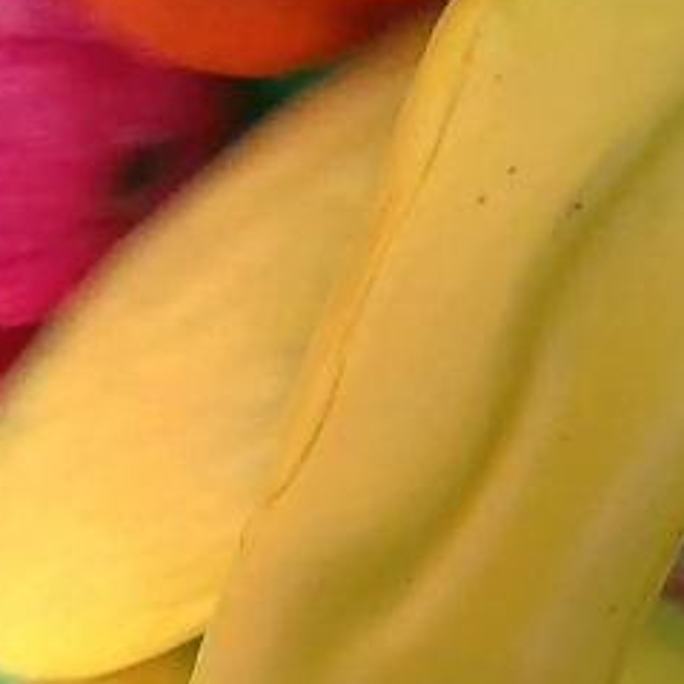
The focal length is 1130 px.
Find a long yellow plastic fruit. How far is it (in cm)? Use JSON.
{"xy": [671, 115], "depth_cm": 7.2}
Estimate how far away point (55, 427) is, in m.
0.15
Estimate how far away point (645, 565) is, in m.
0.08
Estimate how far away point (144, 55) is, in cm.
14.5
